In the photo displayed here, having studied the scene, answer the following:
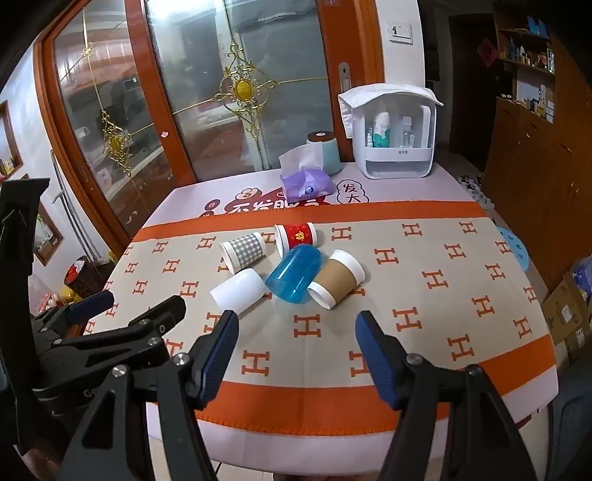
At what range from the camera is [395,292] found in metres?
0.382

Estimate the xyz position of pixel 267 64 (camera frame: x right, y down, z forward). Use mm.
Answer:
(-98, -637, 557)

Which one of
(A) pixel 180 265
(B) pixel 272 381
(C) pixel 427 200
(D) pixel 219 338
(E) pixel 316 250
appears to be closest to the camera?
(D) pixel 219 338

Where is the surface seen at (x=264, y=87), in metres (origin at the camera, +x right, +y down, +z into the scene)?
(-0.110, -0.576, 0.617)

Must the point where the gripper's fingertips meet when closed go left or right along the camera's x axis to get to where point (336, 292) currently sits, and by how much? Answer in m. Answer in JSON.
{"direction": "right", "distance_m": 0.062}

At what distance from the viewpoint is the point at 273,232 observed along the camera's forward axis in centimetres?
54.9

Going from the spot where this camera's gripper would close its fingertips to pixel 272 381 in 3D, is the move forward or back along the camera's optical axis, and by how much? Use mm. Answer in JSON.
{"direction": "forward", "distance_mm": 177}

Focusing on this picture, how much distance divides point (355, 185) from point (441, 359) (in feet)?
1.744

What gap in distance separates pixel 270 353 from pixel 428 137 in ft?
2.309

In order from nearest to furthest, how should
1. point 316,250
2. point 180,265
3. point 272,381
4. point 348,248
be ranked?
point 272,381 < point 316,250 < point 348,248 < point 180,265

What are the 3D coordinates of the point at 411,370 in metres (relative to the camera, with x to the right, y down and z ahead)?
(0.044, 0.044, 0.070)

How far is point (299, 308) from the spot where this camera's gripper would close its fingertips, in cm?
27.1

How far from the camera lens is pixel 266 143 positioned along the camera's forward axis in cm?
78.7

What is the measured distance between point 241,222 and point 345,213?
0.917 ft

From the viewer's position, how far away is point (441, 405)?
0.229 meters

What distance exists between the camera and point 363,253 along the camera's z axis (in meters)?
0.460

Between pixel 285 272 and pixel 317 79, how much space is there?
667mm

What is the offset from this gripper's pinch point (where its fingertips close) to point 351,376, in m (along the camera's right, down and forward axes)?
(0.080, 0.144, 0.166)

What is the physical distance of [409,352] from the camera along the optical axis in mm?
301

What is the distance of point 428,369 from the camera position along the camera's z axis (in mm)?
68

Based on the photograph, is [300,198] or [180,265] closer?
[180,265]

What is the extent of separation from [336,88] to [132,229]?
146.2cm

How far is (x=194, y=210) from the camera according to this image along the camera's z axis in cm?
70.0

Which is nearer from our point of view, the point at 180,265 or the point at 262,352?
the point at 262,352

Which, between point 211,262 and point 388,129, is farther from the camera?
point 388,129

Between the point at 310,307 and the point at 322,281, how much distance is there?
6.3 centimetres

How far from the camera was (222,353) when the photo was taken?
9.1cm
